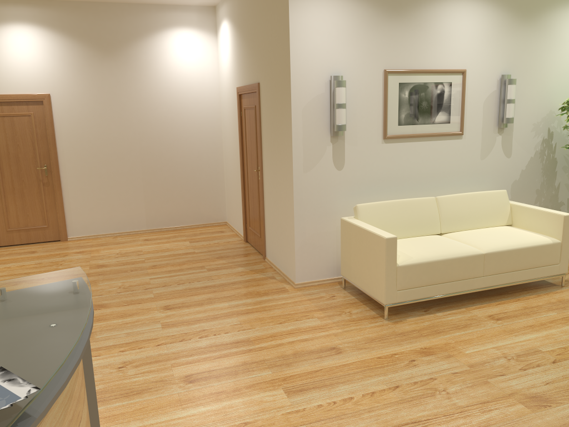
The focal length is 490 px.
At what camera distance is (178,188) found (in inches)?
303

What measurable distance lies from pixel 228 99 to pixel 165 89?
3.34ft

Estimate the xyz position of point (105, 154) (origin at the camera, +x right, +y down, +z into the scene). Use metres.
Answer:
(-2.63, -0.86, 7.26)

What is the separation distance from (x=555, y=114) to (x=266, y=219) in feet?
11.9

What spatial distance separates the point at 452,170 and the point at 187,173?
4.05 m

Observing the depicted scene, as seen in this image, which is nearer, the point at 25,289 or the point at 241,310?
the point at 25,289

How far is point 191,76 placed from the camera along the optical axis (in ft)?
24.5

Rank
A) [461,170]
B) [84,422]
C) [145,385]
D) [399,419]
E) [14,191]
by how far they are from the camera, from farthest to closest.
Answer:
[14,191], [461,170], [145,385], [399,419], [84,422]

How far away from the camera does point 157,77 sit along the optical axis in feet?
23.9

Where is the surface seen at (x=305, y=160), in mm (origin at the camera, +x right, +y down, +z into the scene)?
(212, -521, 4886)

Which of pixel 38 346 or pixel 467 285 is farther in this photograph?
pixel 467 285

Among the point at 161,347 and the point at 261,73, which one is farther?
the point at 261,73

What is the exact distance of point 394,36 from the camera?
4.96 metres

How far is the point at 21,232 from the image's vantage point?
709cm

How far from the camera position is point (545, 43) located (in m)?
5.59

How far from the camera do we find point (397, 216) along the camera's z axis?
491cm

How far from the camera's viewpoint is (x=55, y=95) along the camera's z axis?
690 cm

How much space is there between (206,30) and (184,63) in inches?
23.5

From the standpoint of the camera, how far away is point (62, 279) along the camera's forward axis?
2080 mm

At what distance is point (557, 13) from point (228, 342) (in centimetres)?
509

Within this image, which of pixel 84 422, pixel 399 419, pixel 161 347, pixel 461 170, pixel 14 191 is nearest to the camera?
pixel 84 422

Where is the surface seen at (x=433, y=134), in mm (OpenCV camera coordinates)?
(1602, -850, 5292)

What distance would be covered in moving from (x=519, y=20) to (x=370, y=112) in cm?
207
